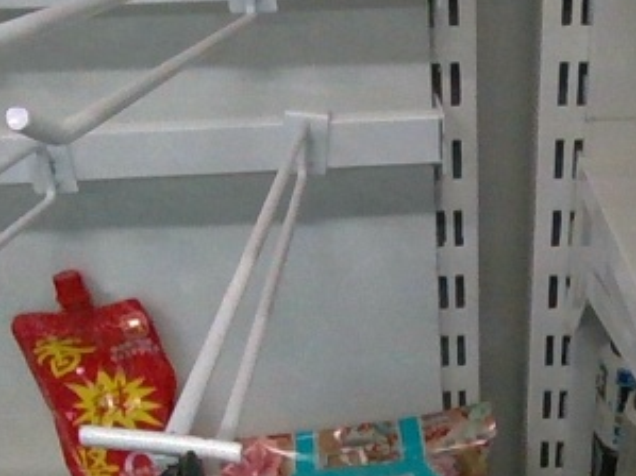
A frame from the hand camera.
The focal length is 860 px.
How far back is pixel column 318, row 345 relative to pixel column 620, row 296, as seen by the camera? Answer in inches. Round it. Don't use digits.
eight inches
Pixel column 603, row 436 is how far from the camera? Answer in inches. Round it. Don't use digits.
twenty-two inches
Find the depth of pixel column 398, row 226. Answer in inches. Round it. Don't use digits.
twenty-two inches
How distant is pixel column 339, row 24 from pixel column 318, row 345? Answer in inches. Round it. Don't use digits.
nine inches
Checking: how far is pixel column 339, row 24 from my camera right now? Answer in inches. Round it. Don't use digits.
twenty inches
